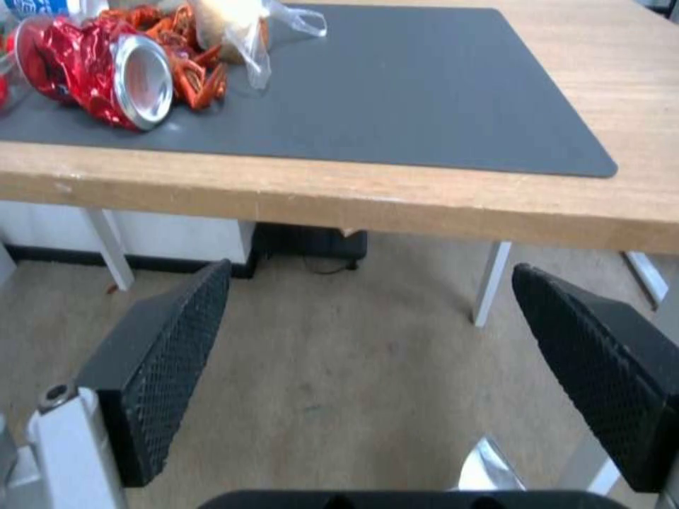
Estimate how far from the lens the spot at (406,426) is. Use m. 0.913 m
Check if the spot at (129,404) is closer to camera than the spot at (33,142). yes
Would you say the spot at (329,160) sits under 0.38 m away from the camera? yes
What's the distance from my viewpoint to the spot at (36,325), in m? 1.110 m
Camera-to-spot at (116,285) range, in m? 1.220 m
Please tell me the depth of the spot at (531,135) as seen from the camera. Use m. 0.272 m
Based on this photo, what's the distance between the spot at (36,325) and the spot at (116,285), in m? 0.240 m
